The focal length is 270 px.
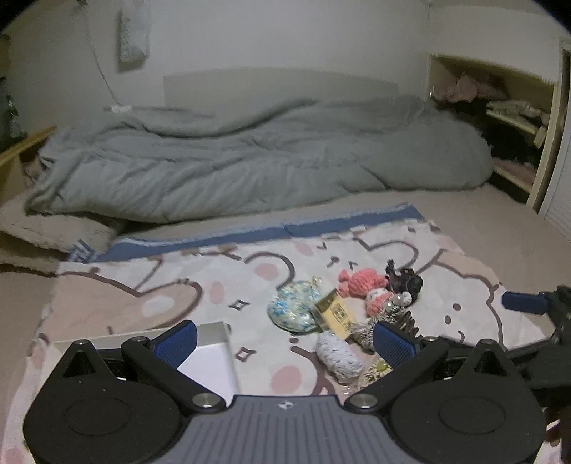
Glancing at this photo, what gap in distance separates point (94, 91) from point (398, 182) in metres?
1.30

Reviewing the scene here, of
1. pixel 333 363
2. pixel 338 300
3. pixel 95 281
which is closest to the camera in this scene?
pixel 333 363

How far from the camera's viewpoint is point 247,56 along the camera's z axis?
0.88m

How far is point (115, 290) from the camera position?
1.509ft

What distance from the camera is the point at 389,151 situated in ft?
2.75

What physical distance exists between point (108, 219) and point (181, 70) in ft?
2.39

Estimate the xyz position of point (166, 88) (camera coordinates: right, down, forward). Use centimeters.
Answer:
(-50.2, -73.1, 87.6)

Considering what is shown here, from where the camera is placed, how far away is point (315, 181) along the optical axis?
2.493ft

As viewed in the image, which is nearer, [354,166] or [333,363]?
[333,363]

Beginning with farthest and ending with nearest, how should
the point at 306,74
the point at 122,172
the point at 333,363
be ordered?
the point at 306,74, the point at 122,172, the point at 333,363

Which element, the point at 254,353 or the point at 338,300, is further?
the point at 338,300

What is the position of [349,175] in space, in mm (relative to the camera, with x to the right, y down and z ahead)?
(202, -267, 784)

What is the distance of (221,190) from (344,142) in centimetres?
44.0

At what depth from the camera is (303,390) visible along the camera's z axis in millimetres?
332

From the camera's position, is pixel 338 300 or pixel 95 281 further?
pixel 95 281

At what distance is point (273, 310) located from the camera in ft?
1.41

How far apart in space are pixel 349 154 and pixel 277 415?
0.85 m

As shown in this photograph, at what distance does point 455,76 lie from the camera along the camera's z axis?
106.4 cm

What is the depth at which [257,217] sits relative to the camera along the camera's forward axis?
70.1 cm

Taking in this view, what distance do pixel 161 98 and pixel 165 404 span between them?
1220 mm

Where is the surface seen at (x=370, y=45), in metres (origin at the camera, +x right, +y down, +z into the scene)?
(0.424, -1.069, 0.950)

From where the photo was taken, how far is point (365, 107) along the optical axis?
964 millimetres

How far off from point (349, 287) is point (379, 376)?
0.20 metres
